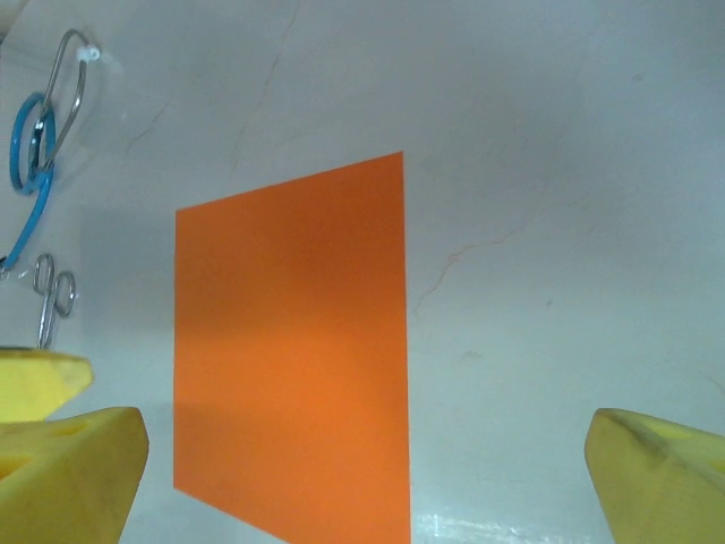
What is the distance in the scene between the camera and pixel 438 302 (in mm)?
187

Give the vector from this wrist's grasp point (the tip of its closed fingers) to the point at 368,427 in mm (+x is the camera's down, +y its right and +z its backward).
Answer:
(39, 3, -113)

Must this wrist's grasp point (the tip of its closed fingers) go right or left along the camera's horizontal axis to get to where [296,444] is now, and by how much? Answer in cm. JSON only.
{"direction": "left", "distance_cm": 3.5}

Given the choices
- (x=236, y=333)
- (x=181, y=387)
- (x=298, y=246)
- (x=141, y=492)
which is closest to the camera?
(x=298, y=246)

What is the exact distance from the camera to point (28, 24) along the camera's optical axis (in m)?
0.572

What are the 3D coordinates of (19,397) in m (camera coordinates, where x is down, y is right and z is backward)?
(0.067, -0.182, -0.236)

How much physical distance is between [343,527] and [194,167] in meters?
0.244

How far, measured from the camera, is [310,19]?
243 mm

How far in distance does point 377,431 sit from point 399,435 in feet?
0.038

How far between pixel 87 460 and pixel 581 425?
0.145m

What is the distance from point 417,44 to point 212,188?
0.534 feet

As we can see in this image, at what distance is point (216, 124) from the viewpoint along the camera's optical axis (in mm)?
294

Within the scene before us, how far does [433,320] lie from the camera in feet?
0.618

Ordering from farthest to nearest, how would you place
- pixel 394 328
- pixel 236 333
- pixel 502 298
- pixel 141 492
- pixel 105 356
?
pixel 105 356 → pixel 141 492 → pixel 236 333 → pixel 394 328 → pixel 502 298

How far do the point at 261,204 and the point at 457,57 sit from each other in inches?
5.31

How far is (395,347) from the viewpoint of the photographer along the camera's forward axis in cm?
19.9

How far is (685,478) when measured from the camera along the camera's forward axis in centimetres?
6.7

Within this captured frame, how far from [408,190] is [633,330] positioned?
0.339 ft

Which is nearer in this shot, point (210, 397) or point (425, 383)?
point (425, 383)

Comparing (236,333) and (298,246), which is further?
(236,333)

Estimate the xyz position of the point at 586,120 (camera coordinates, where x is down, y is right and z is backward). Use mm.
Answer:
(-53, 79, -154)

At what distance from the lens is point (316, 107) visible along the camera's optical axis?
23.7 centimetres

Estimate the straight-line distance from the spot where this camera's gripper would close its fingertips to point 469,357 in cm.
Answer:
9.3

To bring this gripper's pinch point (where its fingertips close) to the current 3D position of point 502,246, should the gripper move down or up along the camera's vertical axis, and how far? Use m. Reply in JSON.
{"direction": "up", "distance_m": 0.043}

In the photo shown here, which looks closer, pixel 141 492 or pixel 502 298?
pixel 502 298

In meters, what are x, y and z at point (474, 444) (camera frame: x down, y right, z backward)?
(0.068, 0.045, -0.175)

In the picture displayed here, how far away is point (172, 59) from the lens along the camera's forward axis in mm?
336
